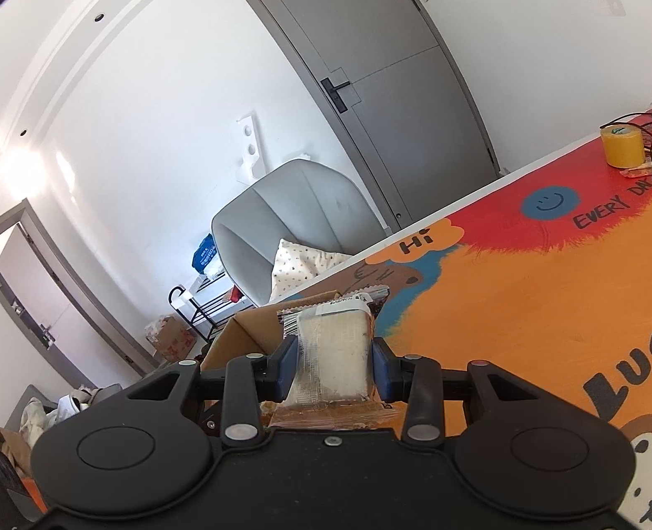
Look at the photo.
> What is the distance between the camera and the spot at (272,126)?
5.6ft, roughly.
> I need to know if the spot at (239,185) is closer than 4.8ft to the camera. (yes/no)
No
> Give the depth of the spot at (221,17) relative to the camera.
Roughly 4.4ft.
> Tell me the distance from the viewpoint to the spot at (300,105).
I'd say 5.4ft.
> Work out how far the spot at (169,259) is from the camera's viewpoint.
The depth is 7.1ft.
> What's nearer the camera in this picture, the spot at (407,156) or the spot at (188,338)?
The nearer one is the spot at (407,156).
